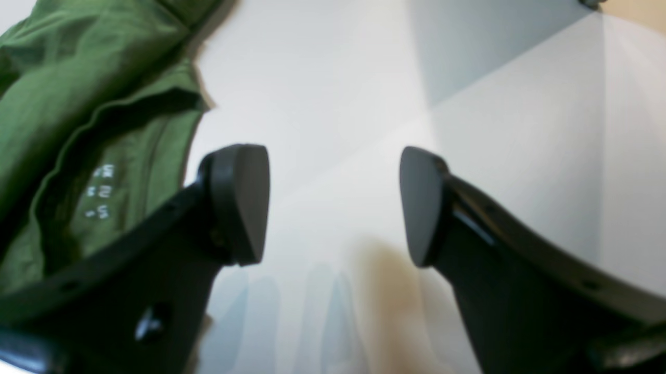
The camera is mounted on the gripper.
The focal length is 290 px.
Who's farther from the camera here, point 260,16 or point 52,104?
point 260,16
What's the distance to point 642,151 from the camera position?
approximately 19.9 centimetres
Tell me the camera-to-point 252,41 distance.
approximately 21.8 centimetres
